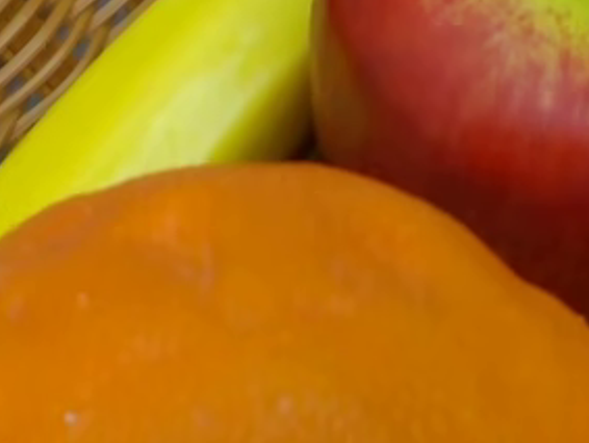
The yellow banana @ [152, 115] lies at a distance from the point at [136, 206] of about 3.7 inches.
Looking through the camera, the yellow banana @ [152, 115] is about 7.2 inches away.
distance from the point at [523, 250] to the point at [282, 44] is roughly 2.0 inches
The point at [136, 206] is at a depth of 3.7 inches.
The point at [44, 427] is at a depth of 3.0 inches.
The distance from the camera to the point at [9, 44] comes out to 8.2 inches.
